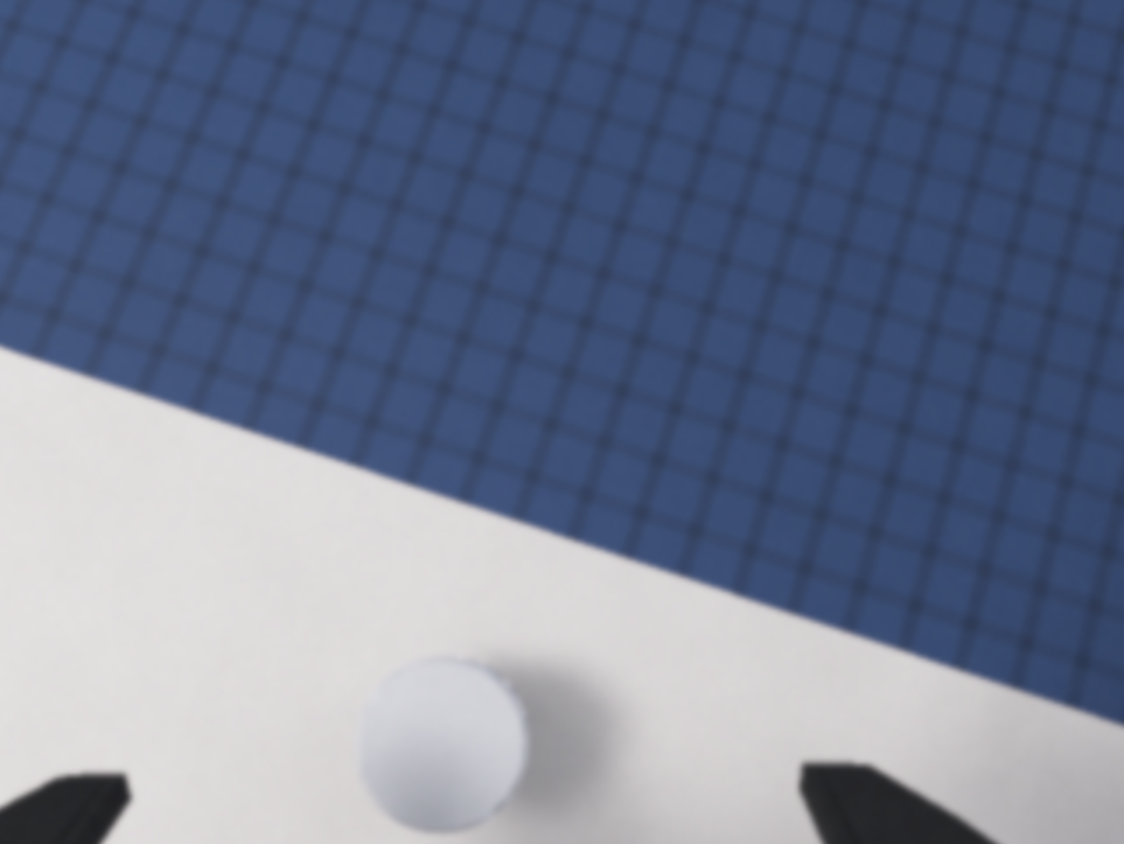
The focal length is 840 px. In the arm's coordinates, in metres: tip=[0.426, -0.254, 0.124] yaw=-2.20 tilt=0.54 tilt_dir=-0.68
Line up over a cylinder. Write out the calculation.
Cylinder: pixel (442, 744)
Where the gripper would land: (482, 741)
Gap right in the picture: about -0.007 m
Gap up in the picture: about 0.000 m
Picture right, in the arm's axes = (cos(yaw), sin(yaw)) = (cos(-2.20), sin(-2.20)) = (-0.589, -0.808)
Picture up, in the arm's axes = (-sin(yaw), cos(yaw)) = (0.808, -0.589)
Move = gap right * picture right + gap up * picture up = -0.007 * (-0.589, -0.808) + 0.000 * (0.808, -0.589) = (0.004, 0.006) m
New position = tip + move = (0.426, -0.254) + (0.004, 0.006) = (0.430, -0.248) m
Length of the move = sqrt(0.004^2 + 0.006^2) = 0.007 m
Already lined up (within 0.02 m)? 0.007 < 0.02, so yes
